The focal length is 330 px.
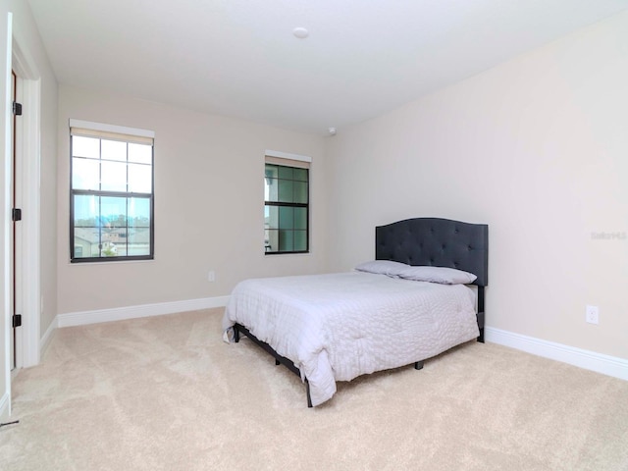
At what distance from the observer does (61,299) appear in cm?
330

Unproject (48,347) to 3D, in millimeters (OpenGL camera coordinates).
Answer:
(-2193, -928, -2709)

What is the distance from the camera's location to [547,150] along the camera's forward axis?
8.37 ft

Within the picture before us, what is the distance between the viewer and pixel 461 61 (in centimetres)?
277

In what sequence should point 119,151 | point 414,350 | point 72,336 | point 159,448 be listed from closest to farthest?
point 159,448 → point 414,350 → point 72,336 → point 119,151

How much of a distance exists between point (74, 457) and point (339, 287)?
1.75 metres

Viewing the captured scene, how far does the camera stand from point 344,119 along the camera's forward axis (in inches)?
167

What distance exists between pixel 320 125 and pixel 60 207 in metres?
3.14

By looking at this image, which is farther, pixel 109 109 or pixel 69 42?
pixel 109 109

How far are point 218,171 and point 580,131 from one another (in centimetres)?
362

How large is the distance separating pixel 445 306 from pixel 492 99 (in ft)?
6.15

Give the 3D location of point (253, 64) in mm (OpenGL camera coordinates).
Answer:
(-521, 1478, -2830)

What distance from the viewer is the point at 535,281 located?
2.64 metres

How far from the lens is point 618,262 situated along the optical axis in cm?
221

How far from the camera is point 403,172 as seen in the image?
148 inches

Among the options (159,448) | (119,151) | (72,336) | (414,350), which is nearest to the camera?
(159,448)

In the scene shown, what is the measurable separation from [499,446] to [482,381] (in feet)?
2.26

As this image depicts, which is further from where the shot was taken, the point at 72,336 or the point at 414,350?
the point at 72,336

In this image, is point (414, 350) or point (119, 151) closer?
point (414, 350)

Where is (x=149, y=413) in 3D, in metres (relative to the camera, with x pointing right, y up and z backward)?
(-0.88, -0.95, -1.75)

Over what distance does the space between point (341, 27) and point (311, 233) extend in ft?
9.92

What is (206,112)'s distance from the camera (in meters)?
4.02

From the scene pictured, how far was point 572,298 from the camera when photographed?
7.97ft
